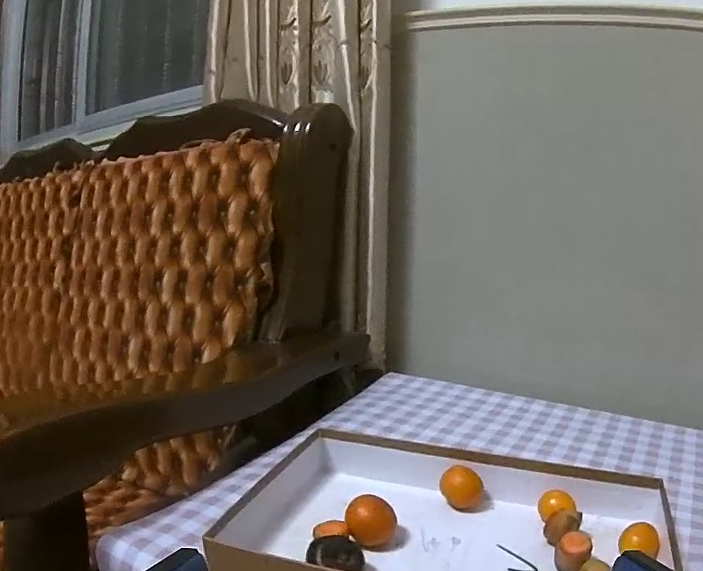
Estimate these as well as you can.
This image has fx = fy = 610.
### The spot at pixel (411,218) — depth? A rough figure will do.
92 cm

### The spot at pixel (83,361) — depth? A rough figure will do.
96 cm

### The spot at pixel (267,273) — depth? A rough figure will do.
82 cm

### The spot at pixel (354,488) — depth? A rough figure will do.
54 cm

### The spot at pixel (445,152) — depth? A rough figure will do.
88 cm

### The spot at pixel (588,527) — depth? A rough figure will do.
47 cm

